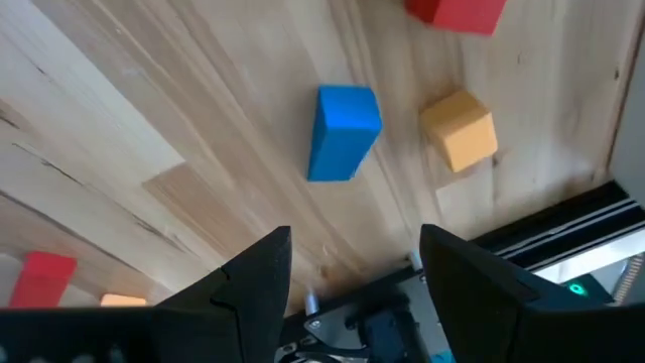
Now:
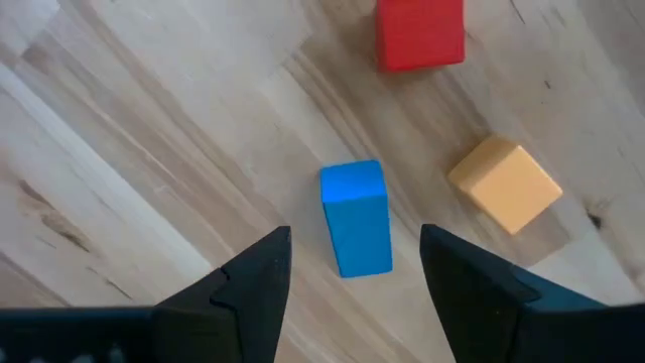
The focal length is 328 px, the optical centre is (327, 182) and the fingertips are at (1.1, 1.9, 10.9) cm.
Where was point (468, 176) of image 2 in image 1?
[441, 123]
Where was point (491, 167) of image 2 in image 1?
[465, 125]
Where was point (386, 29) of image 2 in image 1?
out of view
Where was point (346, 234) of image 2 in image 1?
[327, 152]
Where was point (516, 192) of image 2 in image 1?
[473, 146]
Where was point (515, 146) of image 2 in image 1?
[486, 112]
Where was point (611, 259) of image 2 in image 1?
[490, 186]
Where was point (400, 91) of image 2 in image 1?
[415, 34]
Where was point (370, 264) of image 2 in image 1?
[335, 175]
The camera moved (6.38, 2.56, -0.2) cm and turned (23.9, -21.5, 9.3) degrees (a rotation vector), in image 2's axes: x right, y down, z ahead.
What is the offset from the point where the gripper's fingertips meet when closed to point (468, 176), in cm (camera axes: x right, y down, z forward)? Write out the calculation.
In image 1: (441, 123)
Lens distortion: small
Without the rotation = (441, 123) rotated by (-23.9, 21.5, -9.3) degrees = (607, 231)
Disparity in x = 607 - 468 = 139 px
Pixels from centre = 607 - 327 = 280 px
Depth = (focal length * move right - pixels from centre * move ahead) / disparity = (328 * 6.38 - 280 * (-0.2)) / 139 = (2092.64 - (-56)) / 139 = 2148.64 / 139 = 15.5 cm
Right of the camera = (x - centre x) * depth / focal length = (468 - 327) * 15.5 / 328 = 6.7 cm
Down from the camera = (y - centre y) * depth / focal length = (176 - 182) * 15.5 / 328 = -0.3 cm
From the fingertips = (right, down, depth) - fingertips = (6.7, -0.3, 15.5) - (1.1, 1.9, 10.9) = (5.6, -2.2, 4.6) cm
If I closed now, would that point be between the fingertips? no
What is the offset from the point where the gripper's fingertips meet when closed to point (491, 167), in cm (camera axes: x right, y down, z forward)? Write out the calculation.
In image 1: (465, 125)
Lens distortion: small
Without the rotation = (465, 125) rotated by (-23.9, 21.5, -9.3) degrees = (645, 228)
Disparity in x = 645 - 491 = 154 px
Pixels from centre = 645 - 327 = 318 px
Depth = (focal length * move right - pixels from centre * move ahead) / disparity = (328 * 6.38 - 318 * (-0.2)) / 154 = (2092.64 - (-63.6)) / 154 = 2156.24 / 154 = 14.0 cm
Right of the camera = (x - centre x) * depth / focal length = (491 - 327) * 14.0 / 328 = 7.0 cm
Down from the camera = (y - centre y) * depth / focal length = (167 - 182) * 14.0 / 328 = -0.6 cm
From the fingertips = (right, down, depth) - fingertips = (7.0, -0.6, 14.0) - (1.1, 1.9, 10.9) = (5.9, -2.5, 3.1) cm
If I closed now, would that point be between the fingertips? no
